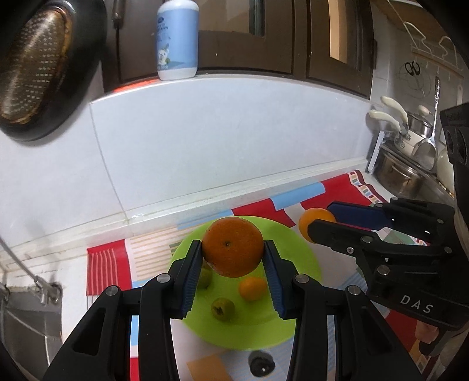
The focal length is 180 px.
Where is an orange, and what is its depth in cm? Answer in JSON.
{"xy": [232, 242], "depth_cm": 9.9}
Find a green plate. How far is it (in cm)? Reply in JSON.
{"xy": [256, 327], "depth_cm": 17.4}
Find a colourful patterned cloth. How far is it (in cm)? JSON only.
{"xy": [129, 262], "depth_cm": 24.5}
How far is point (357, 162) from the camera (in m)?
0.460
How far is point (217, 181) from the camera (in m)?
0.308
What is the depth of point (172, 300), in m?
0.066
